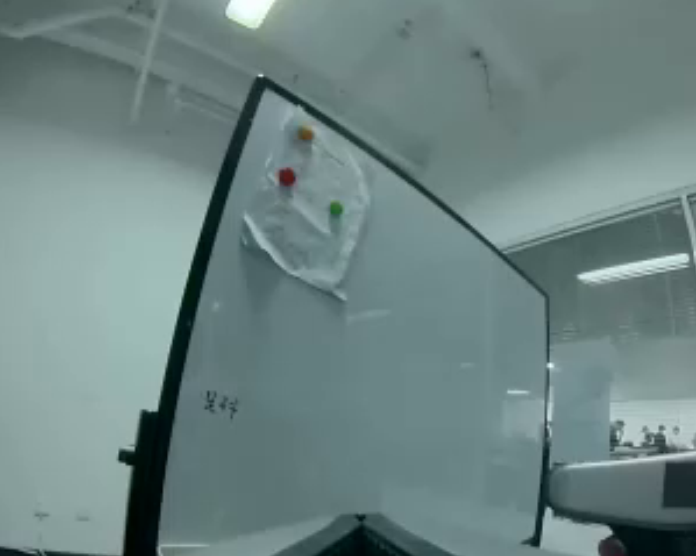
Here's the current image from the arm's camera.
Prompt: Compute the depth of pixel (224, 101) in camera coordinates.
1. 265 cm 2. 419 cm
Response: 1

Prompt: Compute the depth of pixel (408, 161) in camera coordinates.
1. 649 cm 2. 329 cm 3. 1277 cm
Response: 2

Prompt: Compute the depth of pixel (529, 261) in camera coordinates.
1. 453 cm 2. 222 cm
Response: 2

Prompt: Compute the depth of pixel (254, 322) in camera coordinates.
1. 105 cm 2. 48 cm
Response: 2

